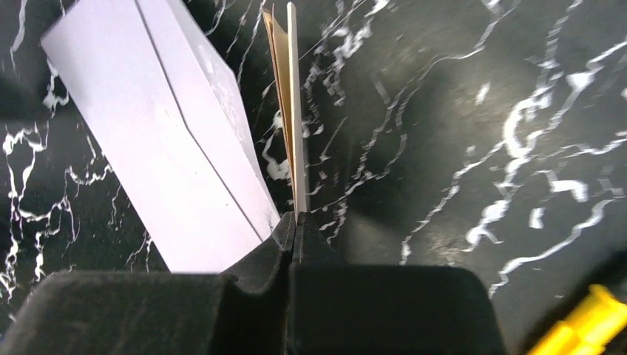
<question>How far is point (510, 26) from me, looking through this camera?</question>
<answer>Looks like 14.5 cm.</answer>
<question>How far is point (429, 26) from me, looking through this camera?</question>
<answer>Looks like 15.5 cm.</answer>
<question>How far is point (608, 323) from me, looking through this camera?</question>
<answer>Looks like 14.9 cm.</answer>
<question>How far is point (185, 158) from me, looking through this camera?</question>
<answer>Looks like 21.9 cm.</answer>
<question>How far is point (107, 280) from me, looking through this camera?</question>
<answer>Looks like 3.2 cm.</answer>
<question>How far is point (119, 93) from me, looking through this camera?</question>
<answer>Looks like 22.3 cm.</answer>
